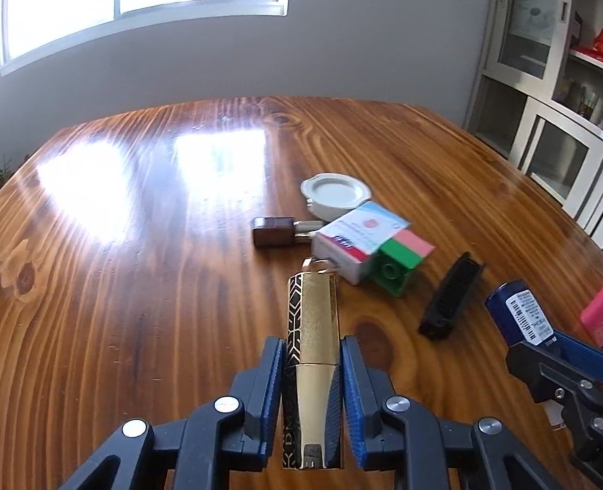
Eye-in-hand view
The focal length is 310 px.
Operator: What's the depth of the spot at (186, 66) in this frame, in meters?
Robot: 0.988
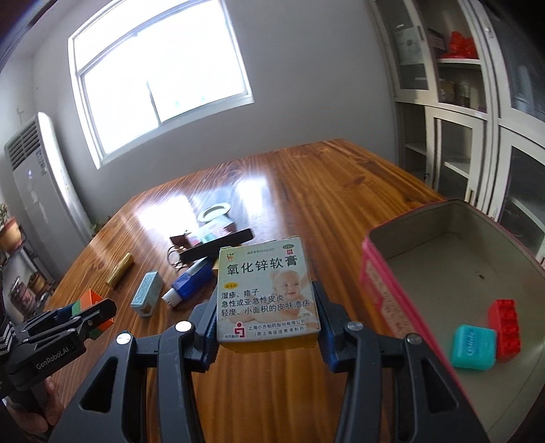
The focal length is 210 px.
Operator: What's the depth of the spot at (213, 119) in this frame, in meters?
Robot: 1.167
